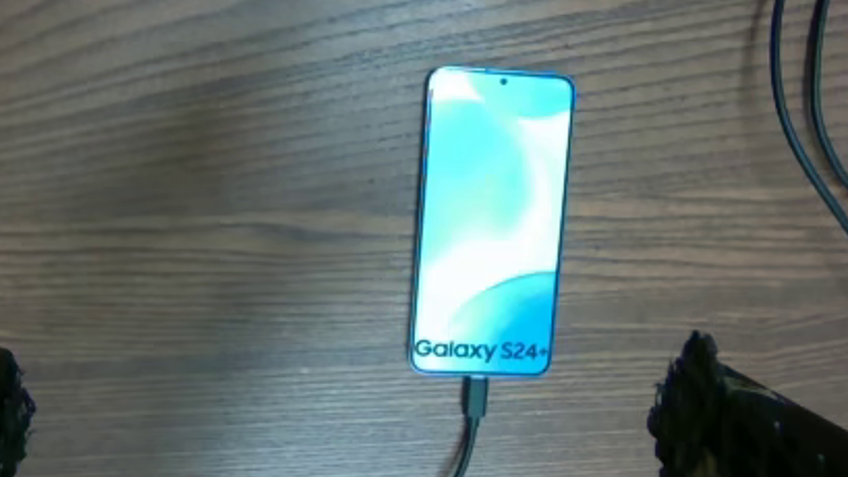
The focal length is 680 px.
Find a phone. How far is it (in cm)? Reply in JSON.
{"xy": [498, 135], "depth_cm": 34.0}
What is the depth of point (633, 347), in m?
0.365
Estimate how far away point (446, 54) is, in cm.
34.3
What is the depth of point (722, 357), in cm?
37.0
